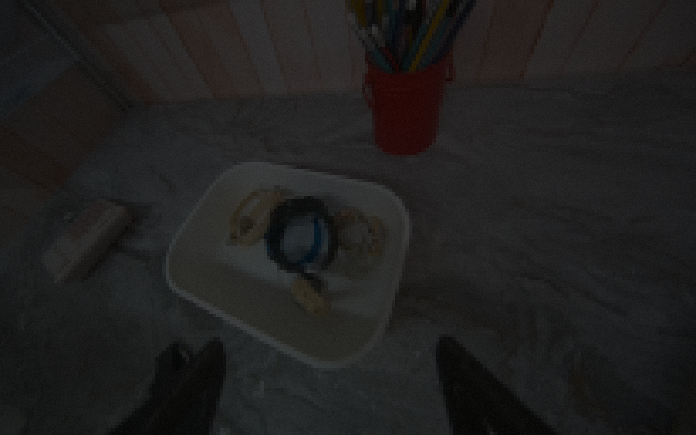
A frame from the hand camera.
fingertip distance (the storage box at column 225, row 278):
9.9 in
